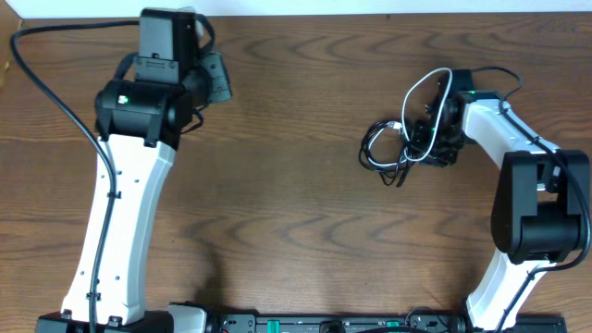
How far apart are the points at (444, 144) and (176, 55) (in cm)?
53.6
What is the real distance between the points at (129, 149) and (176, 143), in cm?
5.6
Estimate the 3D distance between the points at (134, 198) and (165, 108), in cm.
9.3
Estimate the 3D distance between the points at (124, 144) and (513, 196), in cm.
43.3
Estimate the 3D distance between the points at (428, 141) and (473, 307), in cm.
31.8
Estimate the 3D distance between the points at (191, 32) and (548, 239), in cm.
47.9
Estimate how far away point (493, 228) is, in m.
0.546
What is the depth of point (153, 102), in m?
0.421
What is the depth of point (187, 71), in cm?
53.3
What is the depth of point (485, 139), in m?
0.615
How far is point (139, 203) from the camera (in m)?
0.410
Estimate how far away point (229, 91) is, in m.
0.593
